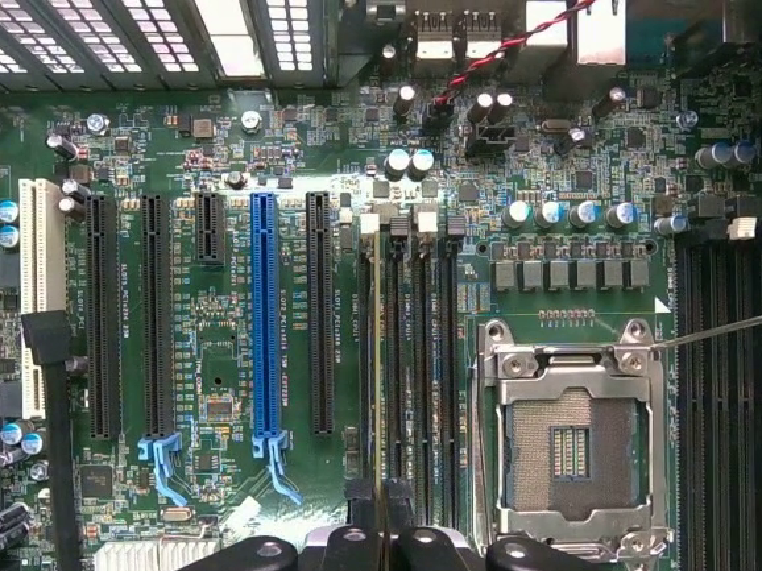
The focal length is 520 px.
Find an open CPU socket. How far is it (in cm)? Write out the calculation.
Pixel: (568, 442)
Edge pixels: (497, 453), (665, 444)
Size in pixels = √((665 − 497)² + (453 − 444)²) = 168 px
Physical size ≈ 6.7 cm
Distance from the camera = focal length × physical size / size in pixels = 520 × 6.7 / 168 = 20.7 cm
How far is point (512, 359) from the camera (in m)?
0.198
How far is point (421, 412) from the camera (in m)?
0.199
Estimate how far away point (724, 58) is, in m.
0.190
